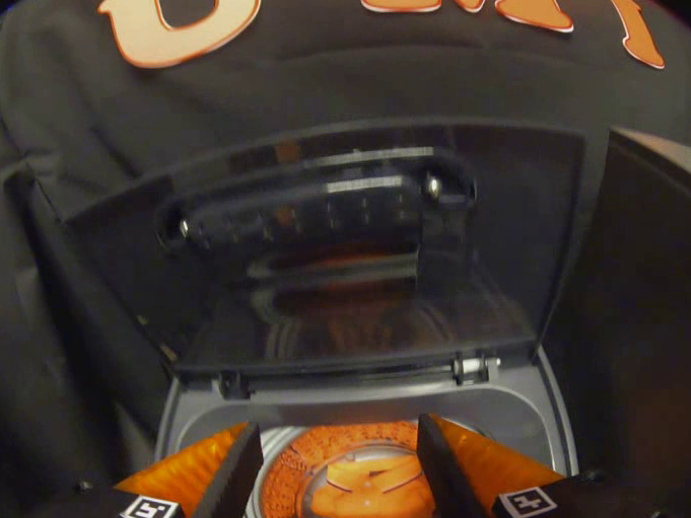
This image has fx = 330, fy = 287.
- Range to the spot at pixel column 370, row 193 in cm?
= 19.3
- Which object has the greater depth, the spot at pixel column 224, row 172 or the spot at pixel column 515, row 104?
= spot at pixel column 515, row 104
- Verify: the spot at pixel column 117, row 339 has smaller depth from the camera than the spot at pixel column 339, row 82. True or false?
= False.
